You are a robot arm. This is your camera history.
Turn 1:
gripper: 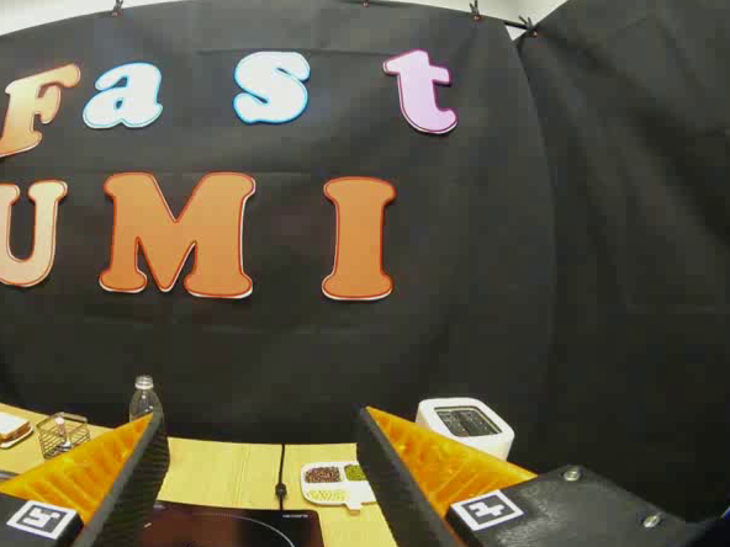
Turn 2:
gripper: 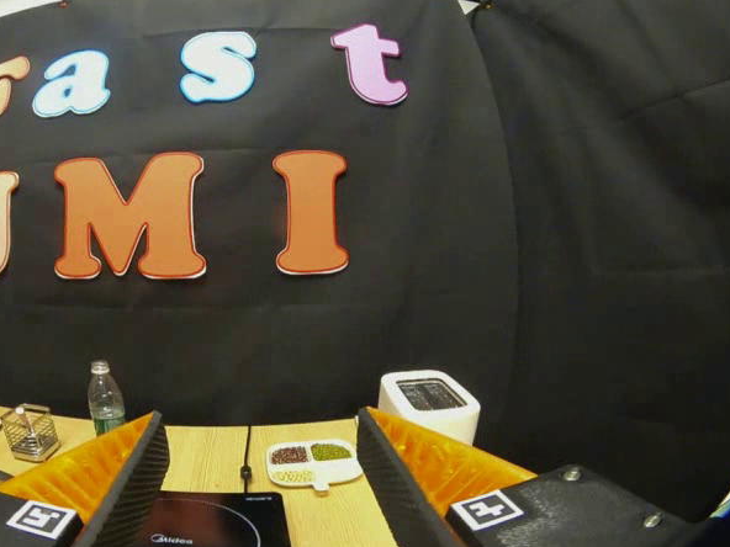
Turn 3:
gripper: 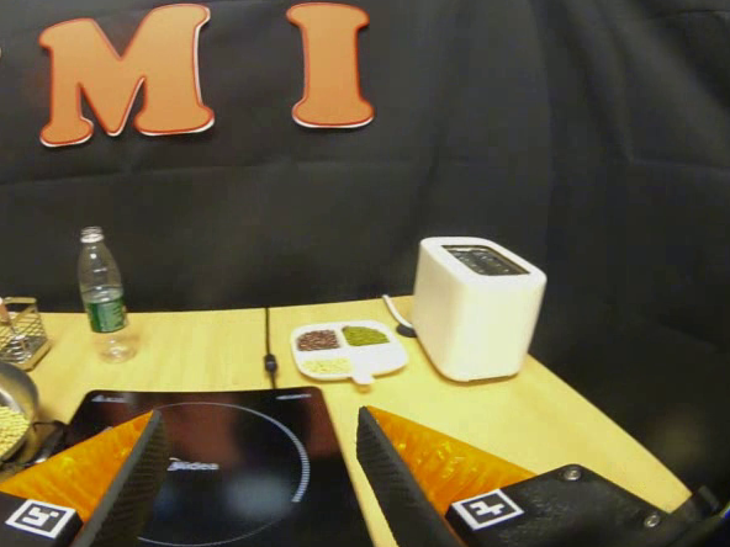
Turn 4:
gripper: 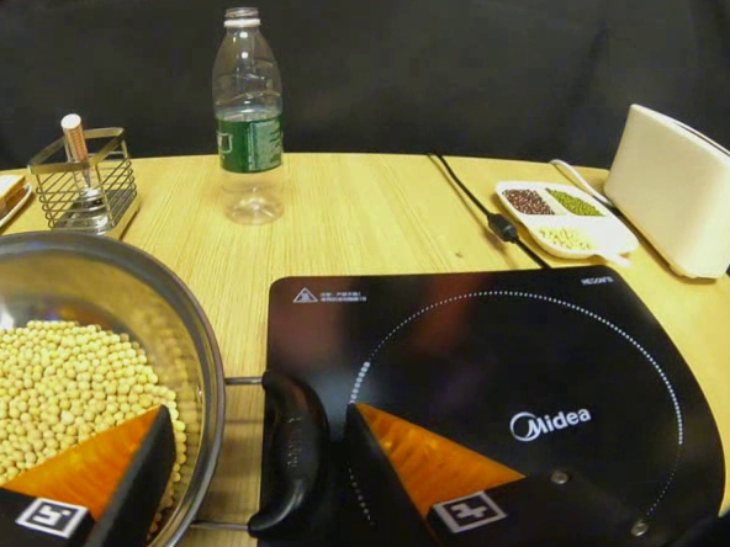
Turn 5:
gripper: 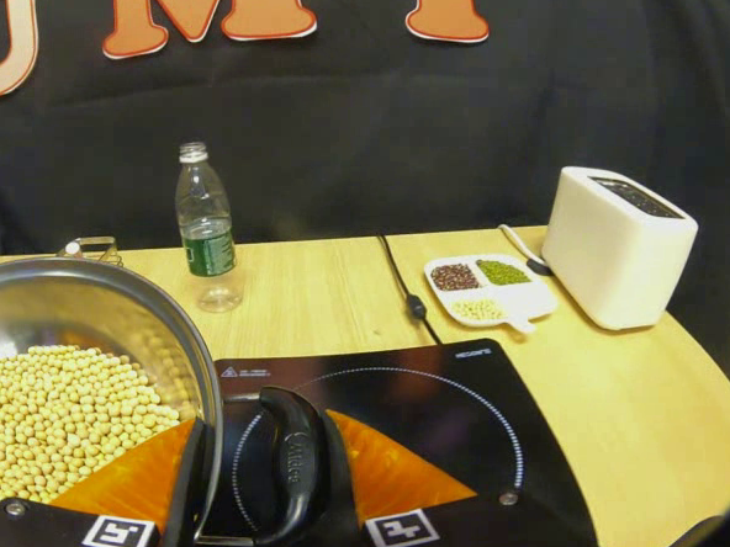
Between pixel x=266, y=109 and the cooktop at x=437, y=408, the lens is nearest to the cooktop at x=437, y=408.
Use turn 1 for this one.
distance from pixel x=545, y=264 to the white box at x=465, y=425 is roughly 57.5 centimetres
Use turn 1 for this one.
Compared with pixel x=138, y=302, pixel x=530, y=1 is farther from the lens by 33.7 centimetres.
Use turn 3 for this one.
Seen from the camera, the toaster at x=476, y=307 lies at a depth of 44.1 centimetres.
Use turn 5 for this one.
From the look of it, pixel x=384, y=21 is 53.9 centimetres from the camera.
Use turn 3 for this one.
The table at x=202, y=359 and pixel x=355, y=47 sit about 71.5 centimetres from each other.
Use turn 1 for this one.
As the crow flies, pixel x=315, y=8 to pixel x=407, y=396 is 126.7 centimetres.
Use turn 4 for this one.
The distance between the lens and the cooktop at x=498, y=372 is 19.4 centimetres.
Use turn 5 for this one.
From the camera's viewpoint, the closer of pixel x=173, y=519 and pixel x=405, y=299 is pixel x=173, y=519.
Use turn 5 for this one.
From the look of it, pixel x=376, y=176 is 69.0 centimetres from the camera.
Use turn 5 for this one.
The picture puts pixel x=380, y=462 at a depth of 10.4 centimetres.
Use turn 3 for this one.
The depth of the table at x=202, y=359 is 53.5 centimetres.
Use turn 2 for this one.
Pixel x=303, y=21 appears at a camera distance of 89.5 centimetres.
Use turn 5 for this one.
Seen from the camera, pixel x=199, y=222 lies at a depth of 41.7 centimetres.
